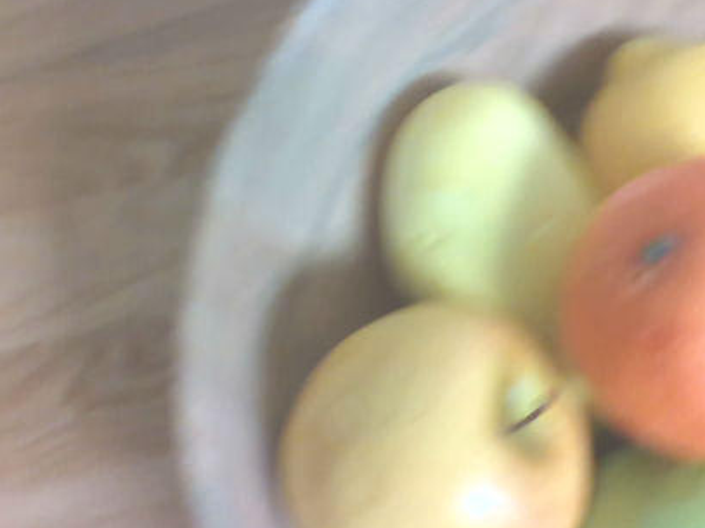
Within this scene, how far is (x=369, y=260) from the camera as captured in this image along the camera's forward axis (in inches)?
13.81

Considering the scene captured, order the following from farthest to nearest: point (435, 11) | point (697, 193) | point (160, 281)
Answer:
point (160, 281) > point (435, 11) > point (697, 193)

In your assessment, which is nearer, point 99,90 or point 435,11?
point 435,11

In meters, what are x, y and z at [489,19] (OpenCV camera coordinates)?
(0.044, -0.079, 0.336)

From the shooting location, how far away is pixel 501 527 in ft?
0.89

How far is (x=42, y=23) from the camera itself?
0.42 meters

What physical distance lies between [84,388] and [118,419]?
18 millimetres

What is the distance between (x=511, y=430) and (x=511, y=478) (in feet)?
0.04

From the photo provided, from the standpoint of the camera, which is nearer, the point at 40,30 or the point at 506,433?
the point at 506,433

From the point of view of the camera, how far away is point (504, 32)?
1.111ft

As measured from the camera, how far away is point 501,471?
27.2 cm

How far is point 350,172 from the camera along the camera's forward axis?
0.34 m

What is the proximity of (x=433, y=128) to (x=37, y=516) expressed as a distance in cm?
20.6

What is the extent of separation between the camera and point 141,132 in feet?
1.35

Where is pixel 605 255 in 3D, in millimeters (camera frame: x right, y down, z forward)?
(66, -2, 275)

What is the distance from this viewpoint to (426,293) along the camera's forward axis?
324 millimetres

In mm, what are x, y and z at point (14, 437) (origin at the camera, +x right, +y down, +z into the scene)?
(-125, 64, 396)

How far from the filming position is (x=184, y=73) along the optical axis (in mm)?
414

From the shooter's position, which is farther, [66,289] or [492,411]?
[66,289]

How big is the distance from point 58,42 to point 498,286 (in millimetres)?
214

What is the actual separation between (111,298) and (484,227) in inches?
6.31

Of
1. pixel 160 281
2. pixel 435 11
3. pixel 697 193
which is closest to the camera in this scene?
pixel 697 193
